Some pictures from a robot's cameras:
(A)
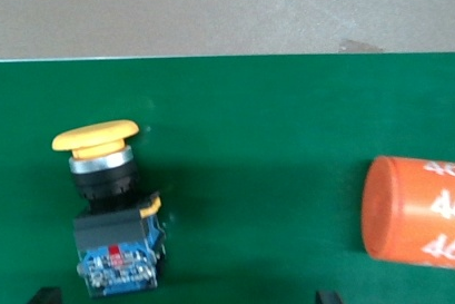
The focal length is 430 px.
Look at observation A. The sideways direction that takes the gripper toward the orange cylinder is right.
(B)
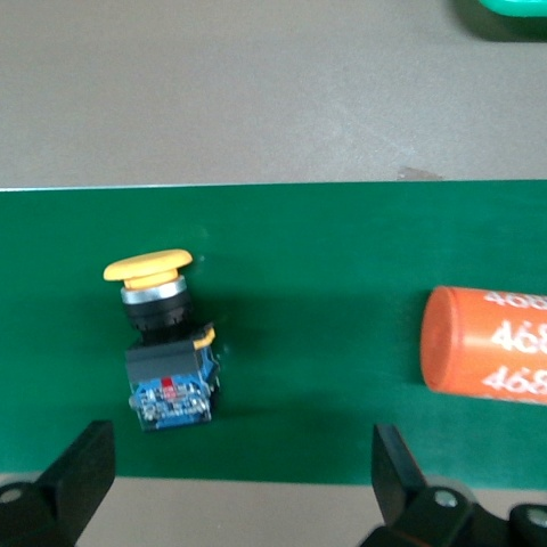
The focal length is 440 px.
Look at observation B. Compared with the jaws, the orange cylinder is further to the right in the image.
